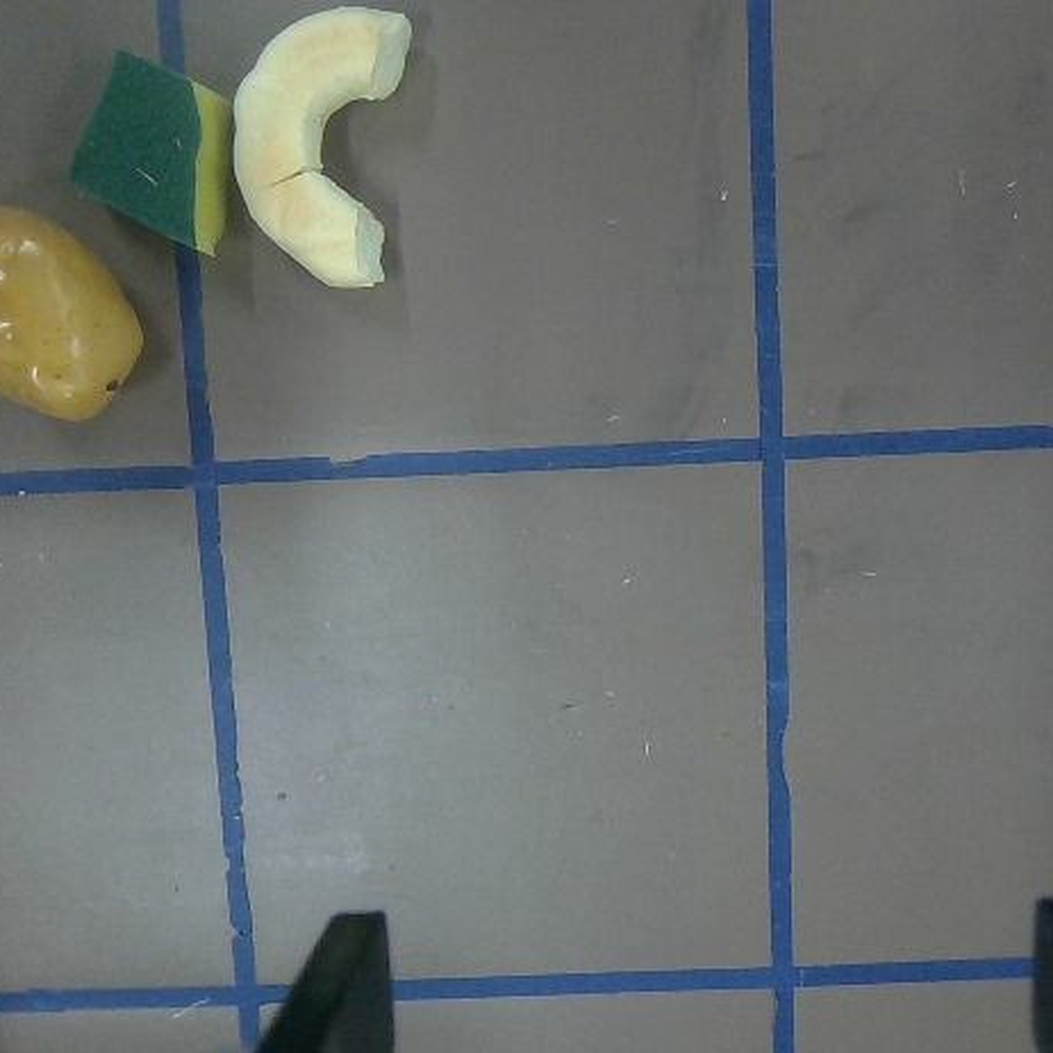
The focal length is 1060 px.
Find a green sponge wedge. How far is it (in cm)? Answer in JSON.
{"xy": [153, 153], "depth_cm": 41.3}
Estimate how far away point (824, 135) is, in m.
0.435
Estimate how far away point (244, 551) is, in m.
0.458
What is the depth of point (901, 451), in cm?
45.0
